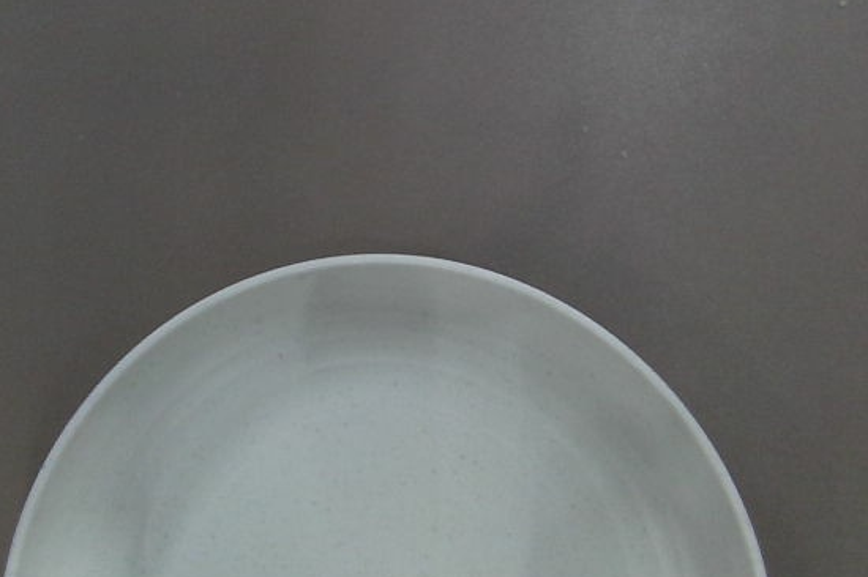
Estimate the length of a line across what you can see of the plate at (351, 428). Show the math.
Physical size ≈ 17.8 cm
Edge pixels: (38, 477), (728, 477)
Apparent size = 728 - 38 = 690 px
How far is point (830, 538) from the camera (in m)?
0.21
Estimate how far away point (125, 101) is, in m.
0.24
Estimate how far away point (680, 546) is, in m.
0.19
